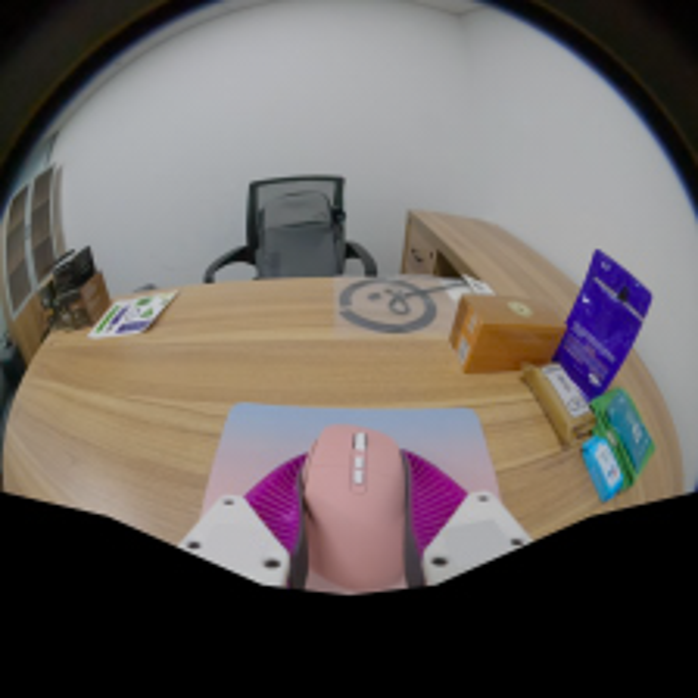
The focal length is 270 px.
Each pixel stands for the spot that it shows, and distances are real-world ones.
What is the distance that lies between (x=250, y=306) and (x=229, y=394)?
0.201 m

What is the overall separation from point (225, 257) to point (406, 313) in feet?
3.000

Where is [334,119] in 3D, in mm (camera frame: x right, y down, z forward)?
(-84, -1314, 1146)

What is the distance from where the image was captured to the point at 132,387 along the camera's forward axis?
0.292m

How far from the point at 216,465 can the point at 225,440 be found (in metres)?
0.030

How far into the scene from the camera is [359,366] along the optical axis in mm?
347

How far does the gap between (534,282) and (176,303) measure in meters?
0.894

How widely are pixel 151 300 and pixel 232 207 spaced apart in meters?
1.270

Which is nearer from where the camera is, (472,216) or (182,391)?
(182,391)

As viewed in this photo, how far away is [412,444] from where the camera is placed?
25.7 centimetres

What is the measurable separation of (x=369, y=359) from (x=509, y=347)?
189mm

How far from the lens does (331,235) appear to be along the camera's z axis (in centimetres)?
104.9

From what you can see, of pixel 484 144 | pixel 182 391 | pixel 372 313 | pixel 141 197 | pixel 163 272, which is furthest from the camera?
pixel 163 272

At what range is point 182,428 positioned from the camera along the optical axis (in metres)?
0.255

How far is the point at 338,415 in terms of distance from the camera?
283mm

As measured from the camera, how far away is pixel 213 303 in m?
0.464

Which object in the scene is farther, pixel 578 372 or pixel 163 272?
pixel 163 272

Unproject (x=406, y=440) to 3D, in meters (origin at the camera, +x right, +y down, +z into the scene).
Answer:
(0.057, 0.093, 0.259)

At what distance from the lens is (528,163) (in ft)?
2.652

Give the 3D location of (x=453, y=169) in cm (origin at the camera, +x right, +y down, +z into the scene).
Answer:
(64.7, -111.2, 133.8)

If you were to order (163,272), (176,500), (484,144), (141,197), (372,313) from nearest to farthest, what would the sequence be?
(176,500)
(372,313)
(484,144)
(141,197)
(163,272)

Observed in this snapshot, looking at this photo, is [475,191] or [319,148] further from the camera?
[475,191]

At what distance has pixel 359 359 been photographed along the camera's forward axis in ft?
1.166
